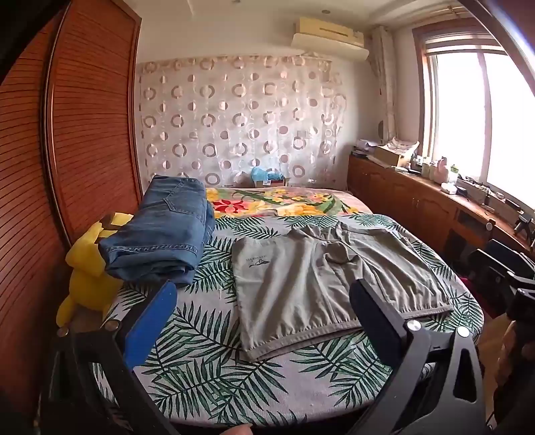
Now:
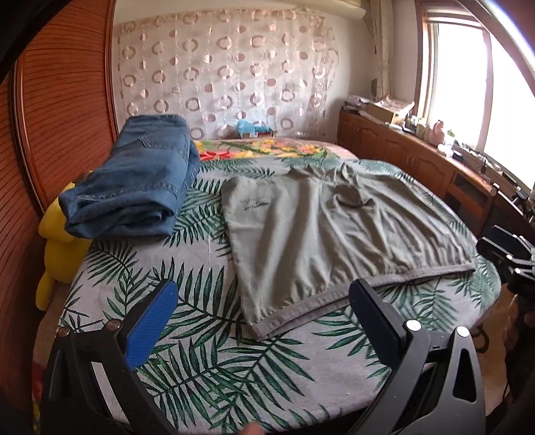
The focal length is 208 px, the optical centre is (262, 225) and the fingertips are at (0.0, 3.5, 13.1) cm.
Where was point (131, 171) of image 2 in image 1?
[160, 232]
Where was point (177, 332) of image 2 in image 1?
[193, 353]
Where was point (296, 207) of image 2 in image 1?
[290, 265]
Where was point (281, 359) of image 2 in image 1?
[265, 376]
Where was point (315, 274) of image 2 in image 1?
[297, 319]
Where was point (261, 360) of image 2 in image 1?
[251, 375]
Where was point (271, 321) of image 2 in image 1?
[260, 349]
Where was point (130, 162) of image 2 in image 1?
[159, 224]
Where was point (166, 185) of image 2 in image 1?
[188, 247]
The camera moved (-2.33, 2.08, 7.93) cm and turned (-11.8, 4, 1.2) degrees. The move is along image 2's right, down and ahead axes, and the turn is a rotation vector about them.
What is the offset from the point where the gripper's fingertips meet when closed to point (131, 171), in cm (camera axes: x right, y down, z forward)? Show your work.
Match in image 1: (160, 232)
Lens distortion: too large to triangulate
Depth ~ 21.6 cm
Right of the camera ~ -16.5 cm
Down from the camera ~ -6.7 cm
From the fingertips = (right, down, depth) - fingertips = (-16.5, -6.7, 21.6) - (0.0, 3.5, 13.1) = (-16.5, -10.2, 8.5) cm
Between the fingers? no
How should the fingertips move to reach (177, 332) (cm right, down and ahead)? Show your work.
Match in image 1: (193, 353)
Lens distortion: too large to triangulate
Depth ~ 15.3 cm
Right of the camera ~ -7.4 cm
Down from the camera ~ 9.4 cm
From the fingertips = (right, down, depth) - fingertips = (-7.4, 9.4, 15.3) - (0.0, 3.5, 13.1) = (-7.4, 5.9, 2.2) cm
Between the fingers? no
